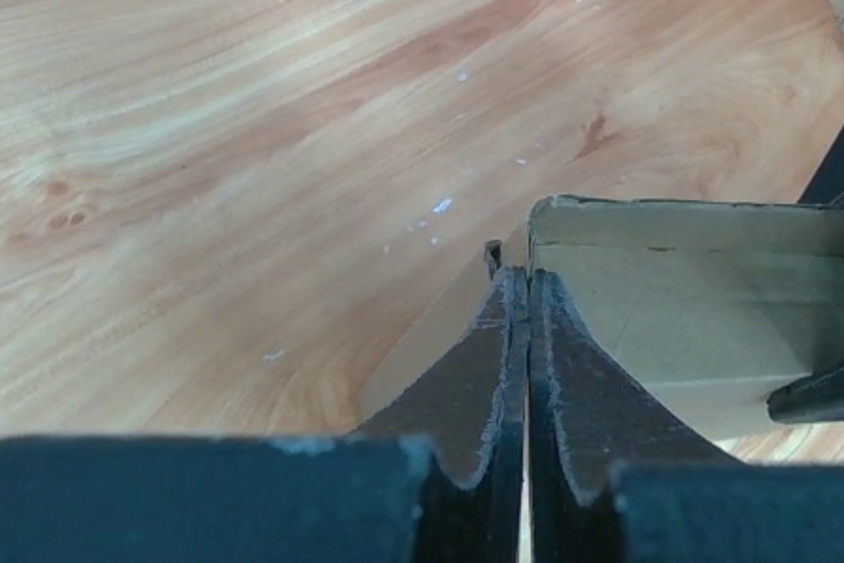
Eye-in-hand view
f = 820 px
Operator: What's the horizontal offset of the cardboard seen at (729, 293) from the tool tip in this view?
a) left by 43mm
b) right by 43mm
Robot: b
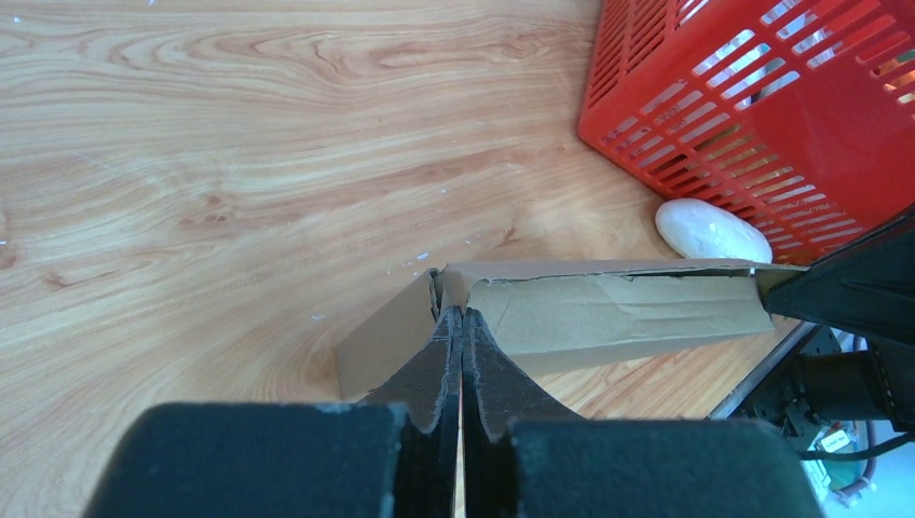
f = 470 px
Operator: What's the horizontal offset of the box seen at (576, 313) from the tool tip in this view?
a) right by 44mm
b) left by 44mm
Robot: a
